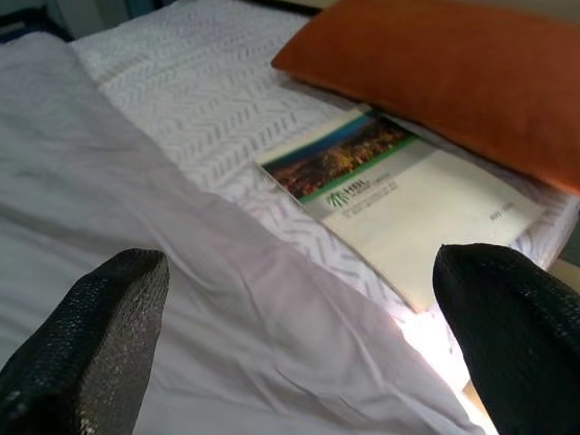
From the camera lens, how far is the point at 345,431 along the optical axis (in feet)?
1.005

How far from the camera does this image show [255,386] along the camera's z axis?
1.072ft

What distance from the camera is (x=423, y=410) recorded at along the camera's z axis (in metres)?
0.320

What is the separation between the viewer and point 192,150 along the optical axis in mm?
618

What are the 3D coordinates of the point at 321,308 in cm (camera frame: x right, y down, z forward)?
(2.7, 7.9, 36.5)

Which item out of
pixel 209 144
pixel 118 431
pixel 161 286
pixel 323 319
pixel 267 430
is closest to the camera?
pixel 118 431

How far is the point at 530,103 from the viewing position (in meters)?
0.471

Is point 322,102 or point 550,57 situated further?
point 322,102

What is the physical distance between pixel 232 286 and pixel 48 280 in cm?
20.2

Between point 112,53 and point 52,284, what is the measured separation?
0.641 m

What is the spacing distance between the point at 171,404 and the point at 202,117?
0.480 meters

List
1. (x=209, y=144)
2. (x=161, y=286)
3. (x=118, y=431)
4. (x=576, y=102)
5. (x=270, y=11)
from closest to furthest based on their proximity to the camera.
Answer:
(x=118, y=431)
(x=161, y=286)
(x=576, y=102)
(x=209, y=144)
(x=270, y=11)

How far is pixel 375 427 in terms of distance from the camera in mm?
309

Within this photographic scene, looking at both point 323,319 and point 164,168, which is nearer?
point 323,319

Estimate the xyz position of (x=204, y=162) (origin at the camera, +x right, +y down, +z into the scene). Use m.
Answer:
(-0.120, -0.077, 0.593)

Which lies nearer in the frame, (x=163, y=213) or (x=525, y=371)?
(x=525, y=371)

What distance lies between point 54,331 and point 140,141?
0.578 meters

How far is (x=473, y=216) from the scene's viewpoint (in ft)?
1.576

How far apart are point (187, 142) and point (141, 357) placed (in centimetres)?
58.6

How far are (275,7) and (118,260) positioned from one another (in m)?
1.022

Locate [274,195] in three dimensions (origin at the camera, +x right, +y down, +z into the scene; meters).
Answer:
(-0.019, -0.027, 0.527)

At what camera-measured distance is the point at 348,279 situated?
1.409 ft

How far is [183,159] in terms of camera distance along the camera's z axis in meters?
0.602
